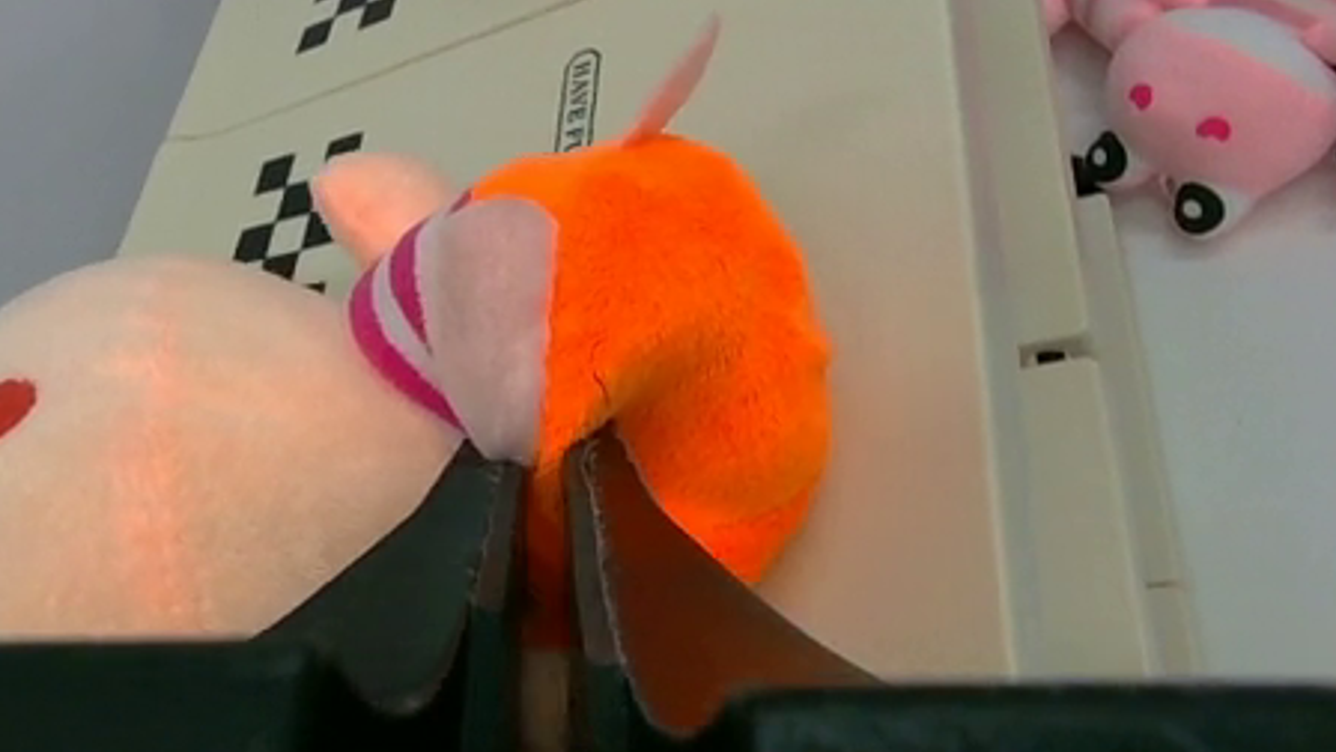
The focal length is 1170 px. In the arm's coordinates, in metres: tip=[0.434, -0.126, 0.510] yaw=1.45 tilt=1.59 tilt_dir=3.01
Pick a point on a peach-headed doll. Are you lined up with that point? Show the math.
Peach-headed doll: pixel (639, 326)
Spot straight below the gripper: (544, 447)
Offset right in the picture ≈ 0.018 m
Offset up in the picture ≈ 0.007 m
Picture right, in the arm's axes = (cos(yaw), sin(yaw)) = (cos(1.45), sin(1.45)) = (0.121, 0.993)
Picture up, in the arm's axes = (-sin(yaw), cos(yaw)) = (-0.993, 0.121)
Move = offset right × picture right + offset up × picture up = 0.018 × (0.121, 0.993) + 0.007 × (-0.993, 0.121) = (-0.005, 0.019) m
Target = tip + move = (0.434, -0.126) + (-0.005, 0.019) = (0.429, -0.107) m
Distance to move = √((-0.005)² + 0.019²) = 0.01965 m
Lined up (within 0.02 m)? 0.01965 < 0.02, so yes
